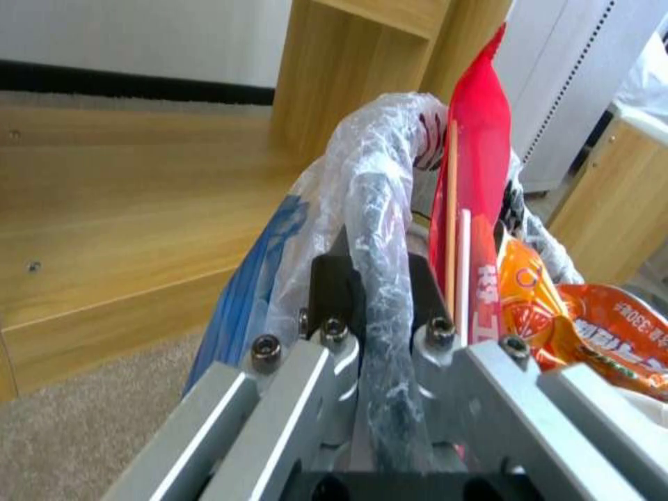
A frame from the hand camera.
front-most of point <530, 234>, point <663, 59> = Point <530, 234>.
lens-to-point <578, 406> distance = 73mm.
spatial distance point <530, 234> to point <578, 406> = 160mm.
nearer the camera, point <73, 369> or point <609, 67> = Point <73, 369>.
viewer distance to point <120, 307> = 444mm.
